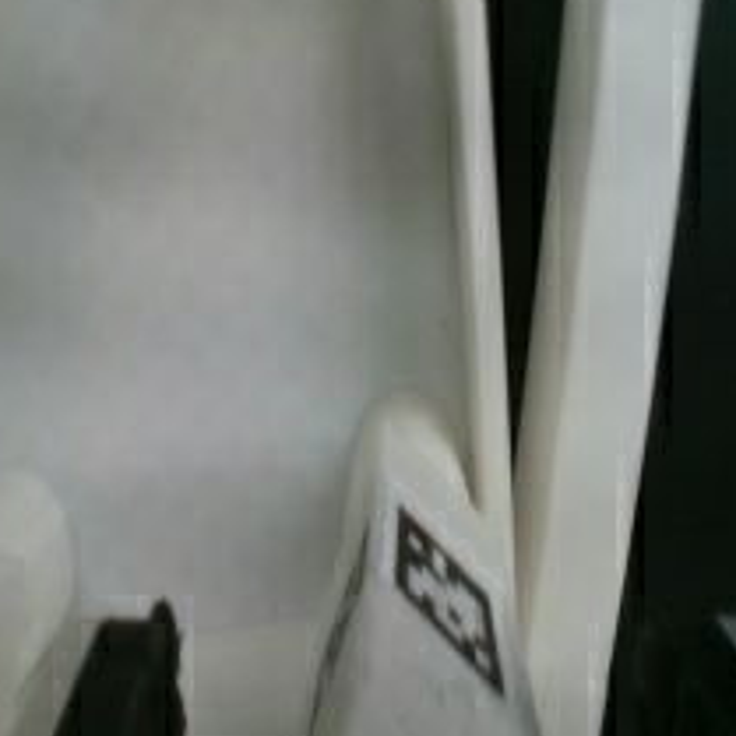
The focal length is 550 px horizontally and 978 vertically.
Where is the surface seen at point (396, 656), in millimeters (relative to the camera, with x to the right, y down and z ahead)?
(4, 26, 88)

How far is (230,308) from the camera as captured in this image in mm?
156

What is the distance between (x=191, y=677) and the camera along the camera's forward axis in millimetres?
164

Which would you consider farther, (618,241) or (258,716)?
(258,716)

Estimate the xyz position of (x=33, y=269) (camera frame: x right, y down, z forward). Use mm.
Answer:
(-93, -15, 156)

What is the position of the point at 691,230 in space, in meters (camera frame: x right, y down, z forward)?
(0.088, -0.021, 0.152)

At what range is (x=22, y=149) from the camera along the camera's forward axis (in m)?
0.152

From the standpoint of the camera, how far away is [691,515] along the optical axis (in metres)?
0.162

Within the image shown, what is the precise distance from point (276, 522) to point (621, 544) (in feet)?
0.304

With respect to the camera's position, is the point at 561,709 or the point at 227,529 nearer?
the point at 561,709

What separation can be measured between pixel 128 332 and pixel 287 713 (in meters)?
0.076

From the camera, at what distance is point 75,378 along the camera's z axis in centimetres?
15.9

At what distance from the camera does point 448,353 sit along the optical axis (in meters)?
0.157

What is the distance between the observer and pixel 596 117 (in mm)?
120

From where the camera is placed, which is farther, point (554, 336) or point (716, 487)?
point (716, 487)

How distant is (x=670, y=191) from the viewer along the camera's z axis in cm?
12.1

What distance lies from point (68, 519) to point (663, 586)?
176 mm

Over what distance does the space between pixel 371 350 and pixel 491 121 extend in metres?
0.048

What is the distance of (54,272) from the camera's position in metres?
0.156

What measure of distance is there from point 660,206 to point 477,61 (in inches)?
1.97

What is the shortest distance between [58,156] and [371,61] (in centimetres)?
8.6
